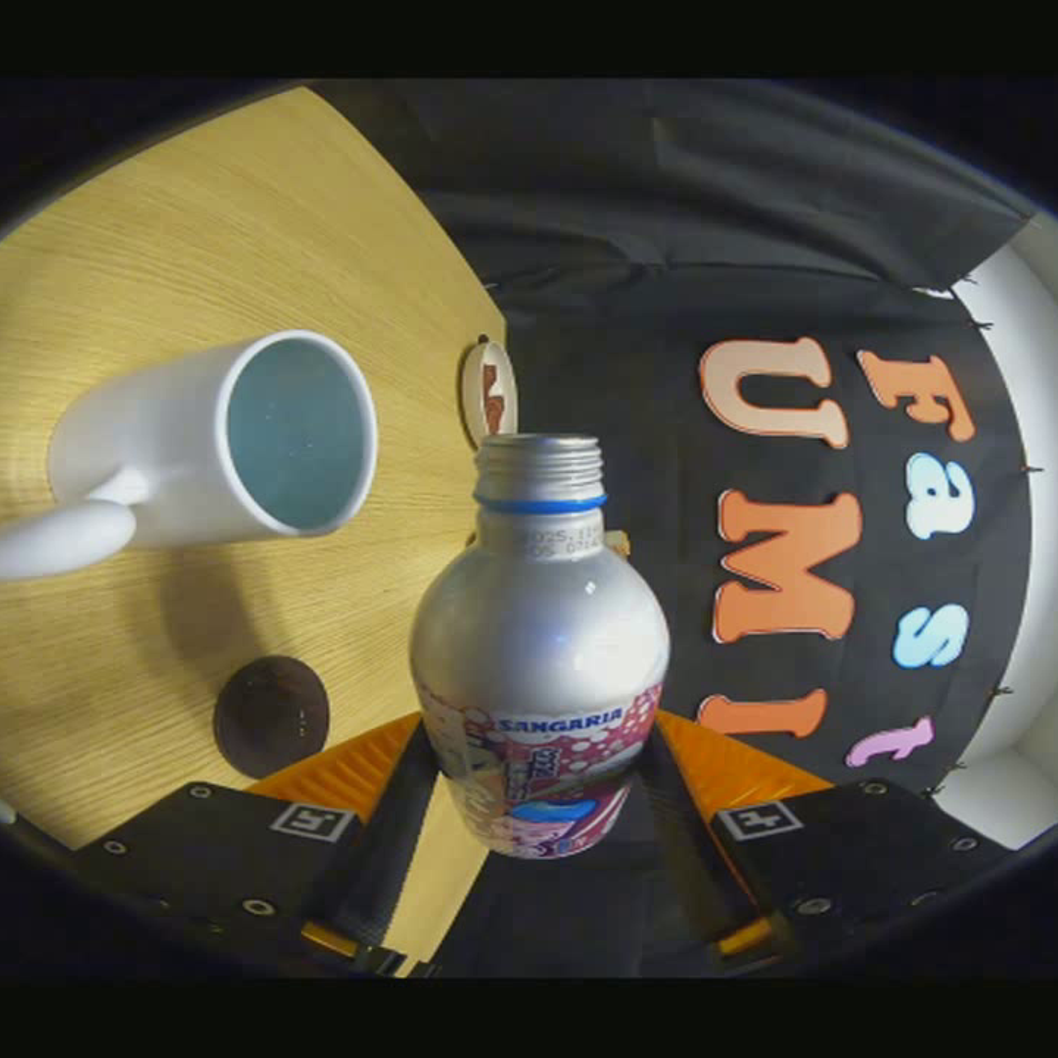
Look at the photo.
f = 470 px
### Would panning the wrist camera slightly right bring the dark round coaster at pixel (x=274, y=703) nearer the image centre?
no

### Sliding the bottle at pixel (x=542, y=629) toward the white cup? Push it left or right, as the camera sees it?
left

### If image x increased to the left instead, would the x of the white cup minus the x of the bottle at pixel (x=542, y=629) be negative or positive?
positive

